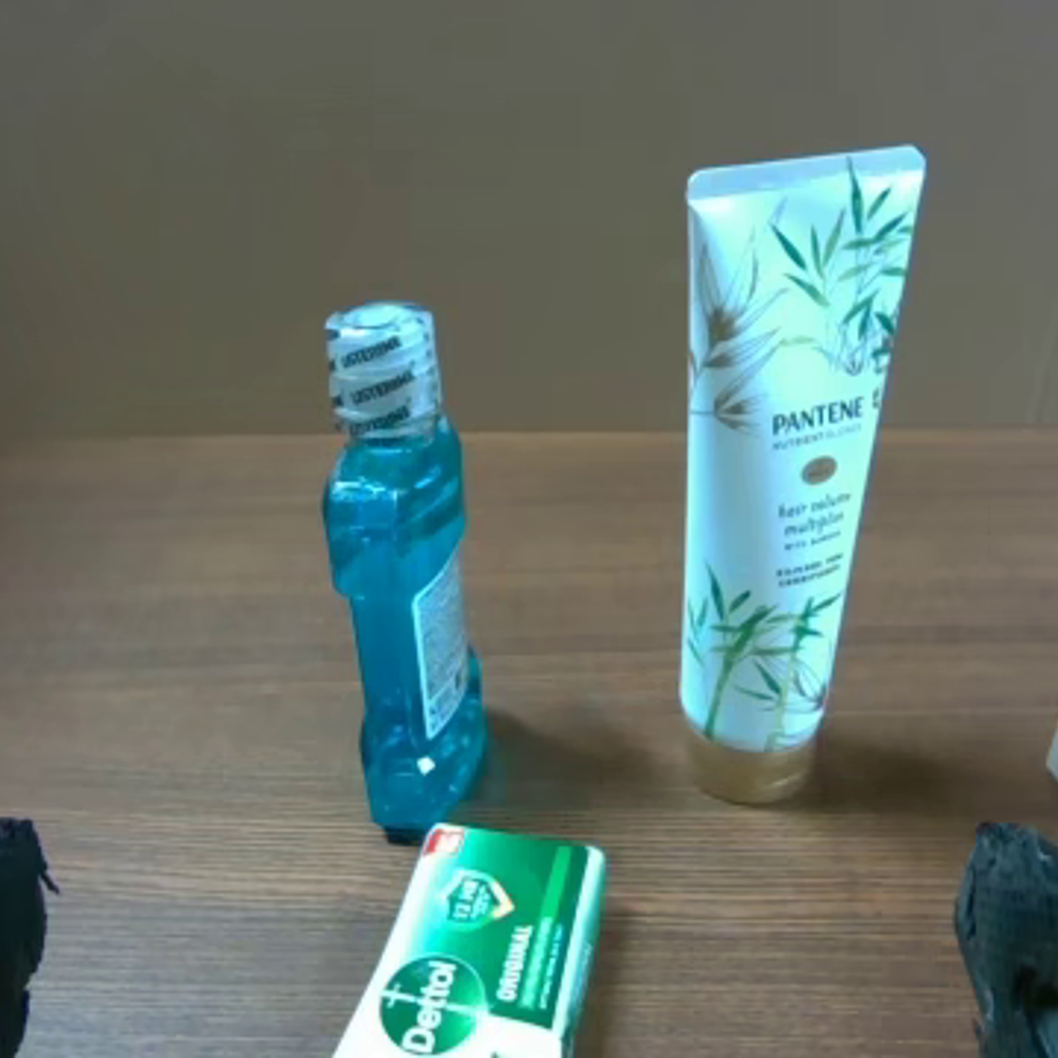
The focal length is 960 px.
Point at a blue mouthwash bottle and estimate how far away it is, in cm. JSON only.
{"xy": [398, 574], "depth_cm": 27.8}
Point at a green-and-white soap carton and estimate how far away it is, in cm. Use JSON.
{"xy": [483, 950], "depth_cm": 26.0}
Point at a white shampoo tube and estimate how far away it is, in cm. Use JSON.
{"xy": [786, 468], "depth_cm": 27.8}
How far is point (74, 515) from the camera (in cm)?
58.9
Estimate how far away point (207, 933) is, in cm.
30.4
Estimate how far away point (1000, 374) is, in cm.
58.8
